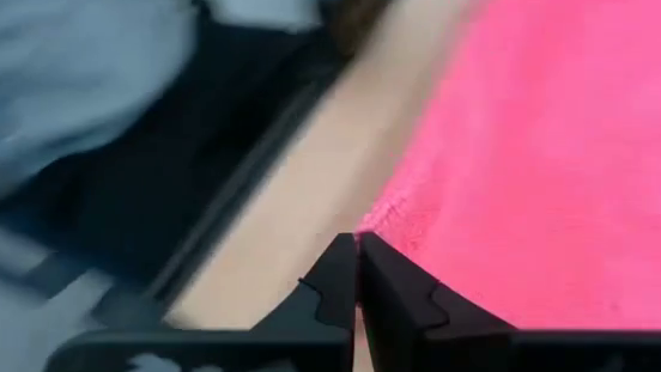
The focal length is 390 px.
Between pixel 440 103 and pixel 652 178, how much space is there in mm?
108

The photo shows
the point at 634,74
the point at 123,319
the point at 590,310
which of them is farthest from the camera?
the point at 634,74

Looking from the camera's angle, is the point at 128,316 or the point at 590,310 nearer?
the point at 590,310

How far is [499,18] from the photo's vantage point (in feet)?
0.839

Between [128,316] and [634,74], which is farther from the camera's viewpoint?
[634,74]

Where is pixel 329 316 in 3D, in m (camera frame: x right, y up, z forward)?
(0.000, -0.021, 0.062)

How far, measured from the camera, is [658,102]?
208 millimetres

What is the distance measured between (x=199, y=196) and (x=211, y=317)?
2.88 inches

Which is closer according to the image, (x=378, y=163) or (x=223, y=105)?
(x=378, y=163)

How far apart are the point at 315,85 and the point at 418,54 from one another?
7.0cm

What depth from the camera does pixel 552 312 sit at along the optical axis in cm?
16.6

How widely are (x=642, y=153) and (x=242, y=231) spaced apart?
0.206 m

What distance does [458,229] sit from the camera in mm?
188

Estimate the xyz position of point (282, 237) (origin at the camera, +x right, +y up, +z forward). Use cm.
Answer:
(-2.5, -2.7, 20.2)

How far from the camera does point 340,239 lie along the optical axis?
100 mm

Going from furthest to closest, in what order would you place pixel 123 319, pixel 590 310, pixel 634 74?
pixel 634 74 > pixel 123 319 > pixel 590 310

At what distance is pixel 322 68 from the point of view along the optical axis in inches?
10.13

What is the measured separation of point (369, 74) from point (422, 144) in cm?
6.5

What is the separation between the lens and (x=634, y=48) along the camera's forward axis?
0.746ft

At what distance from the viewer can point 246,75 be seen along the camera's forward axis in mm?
274

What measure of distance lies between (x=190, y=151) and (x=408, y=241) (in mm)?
151

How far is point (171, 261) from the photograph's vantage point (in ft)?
0.675

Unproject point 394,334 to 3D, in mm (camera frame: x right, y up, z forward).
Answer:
(12, -27, 72)
